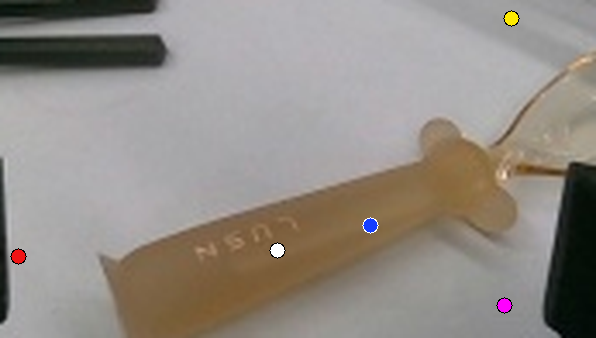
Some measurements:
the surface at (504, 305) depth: 14 cm.
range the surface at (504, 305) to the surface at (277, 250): 4 cm.
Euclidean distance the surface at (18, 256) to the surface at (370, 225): 7 cm.
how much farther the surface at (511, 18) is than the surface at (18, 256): 4 cm.
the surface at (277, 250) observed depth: 14 cm.
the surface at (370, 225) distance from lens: 14 cm.
